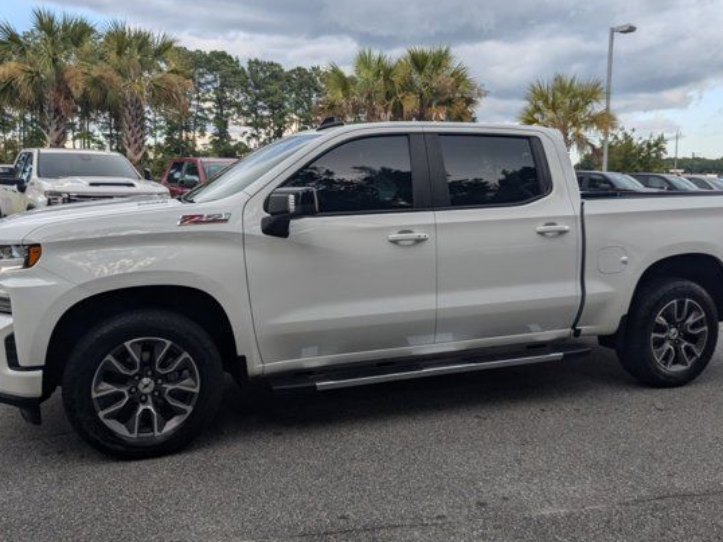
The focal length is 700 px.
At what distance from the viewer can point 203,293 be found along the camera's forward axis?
4.05 meters

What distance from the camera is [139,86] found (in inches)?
840

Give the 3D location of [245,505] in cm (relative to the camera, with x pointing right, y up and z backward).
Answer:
(-56, -112, -336)

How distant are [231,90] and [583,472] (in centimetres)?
6510

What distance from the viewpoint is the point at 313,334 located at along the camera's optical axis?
4.19 m

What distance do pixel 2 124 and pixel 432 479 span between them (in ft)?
217

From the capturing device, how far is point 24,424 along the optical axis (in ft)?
14.8

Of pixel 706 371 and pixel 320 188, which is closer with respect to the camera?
pixel 320 188

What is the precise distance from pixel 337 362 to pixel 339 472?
0.78 m

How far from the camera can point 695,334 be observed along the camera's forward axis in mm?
5164

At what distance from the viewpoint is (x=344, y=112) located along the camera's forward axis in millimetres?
23063

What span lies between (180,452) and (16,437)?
1.09 metres

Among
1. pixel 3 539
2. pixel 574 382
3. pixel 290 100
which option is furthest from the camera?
pixel 290 100

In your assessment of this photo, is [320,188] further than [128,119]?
No

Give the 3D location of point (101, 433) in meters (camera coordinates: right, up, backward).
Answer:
(-1.40, -0.88, -3.80)

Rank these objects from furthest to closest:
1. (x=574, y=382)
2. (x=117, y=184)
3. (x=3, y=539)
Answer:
(x=117, y=184)
(x=574, y=382)
(x=3, y=539)

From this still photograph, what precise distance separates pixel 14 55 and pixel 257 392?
60.9ft

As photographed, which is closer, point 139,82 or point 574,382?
point 574,382

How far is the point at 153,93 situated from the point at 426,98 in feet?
28.0

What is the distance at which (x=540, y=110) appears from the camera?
81.0 ft

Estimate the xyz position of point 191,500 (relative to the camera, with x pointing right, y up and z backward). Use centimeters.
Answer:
(-83, -112, -342)

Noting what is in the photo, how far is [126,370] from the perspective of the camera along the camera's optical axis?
386cm

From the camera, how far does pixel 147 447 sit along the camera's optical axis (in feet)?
12.8
